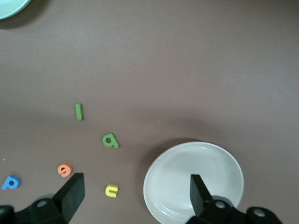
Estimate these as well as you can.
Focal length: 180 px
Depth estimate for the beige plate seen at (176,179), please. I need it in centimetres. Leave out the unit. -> 37.2
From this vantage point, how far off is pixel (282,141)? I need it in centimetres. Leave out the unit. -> 36.5
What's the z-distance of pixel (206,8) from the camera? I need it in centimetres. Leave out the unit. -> 31.6
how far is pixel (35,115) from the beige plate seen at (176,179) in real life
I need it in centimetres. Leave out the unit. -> 30.8
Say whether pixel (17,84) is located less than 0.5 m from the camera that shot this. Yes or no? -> Yes
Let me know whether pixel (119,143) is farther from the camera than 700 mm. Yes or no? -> No
